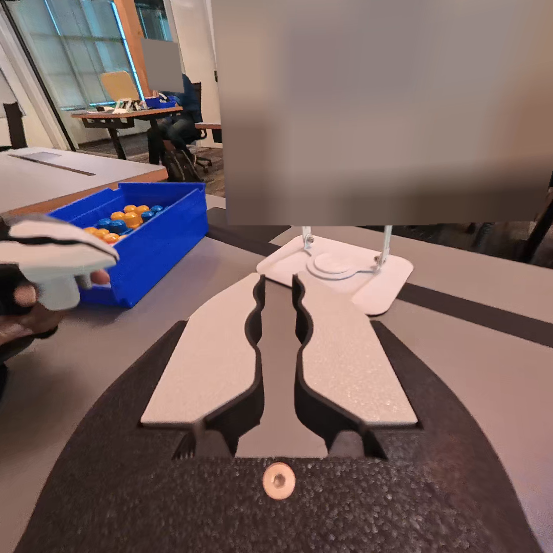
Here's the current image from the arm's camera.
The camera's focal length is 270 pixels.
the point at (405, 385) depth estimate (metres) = 0.070
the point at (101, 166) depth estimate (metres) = 0.972
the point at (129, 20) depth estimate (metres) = 3.612
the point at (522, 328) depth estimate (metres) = 0.317
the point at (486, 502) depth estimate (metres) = 0.047
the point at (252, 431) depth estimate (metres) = 0.238
